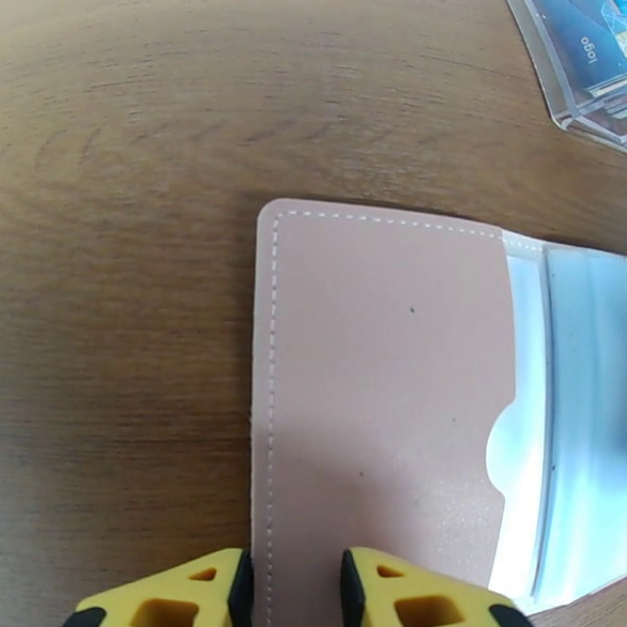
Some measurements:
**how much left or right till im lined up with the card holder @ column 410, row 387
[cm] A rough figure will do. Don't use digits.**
right two centimetres

